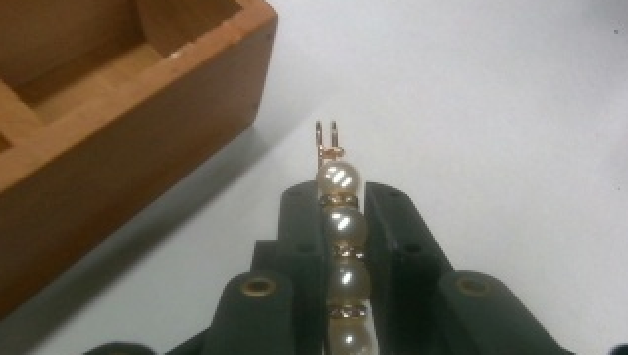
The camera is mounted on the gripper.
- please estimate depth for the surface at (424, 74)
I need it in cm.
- about 19 centimeters
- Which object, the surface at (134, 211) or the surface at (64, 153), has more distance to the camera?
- the surface at (134, 211)
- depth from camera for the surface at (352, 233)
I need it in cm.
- about 9 centimeters
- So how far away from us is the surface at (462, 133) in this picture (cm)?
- about 18 centimeters
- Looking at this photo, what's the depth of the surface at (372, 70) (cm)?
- about 18 centimeters
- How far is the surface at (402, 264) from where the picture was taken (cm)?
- about 8 centimeters
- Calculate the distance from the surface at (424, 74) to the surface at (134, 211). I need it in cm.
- about 13 centimeters
